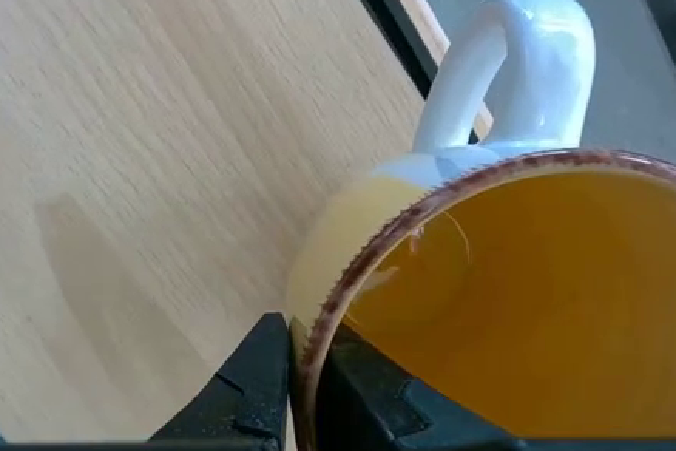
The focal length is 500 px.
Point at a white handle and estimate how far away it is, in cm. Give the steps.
Pixel: (530, 25)
Endpoints: (439, 71), (593, 71)
Size in pixels = 593 - 439 = 154 px
Actual size ~ 3.2 cm
Depth = focal length * actual size / size in pixels = 500 * 3.2 / 154 = 10.4 cm
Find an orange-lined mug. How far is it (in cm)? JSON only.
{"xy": [536, 266], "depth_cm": 13.3}
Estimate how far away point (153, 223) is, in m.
0.187
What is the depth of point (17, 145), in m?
0.177
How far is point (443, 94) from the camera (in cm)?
12.1
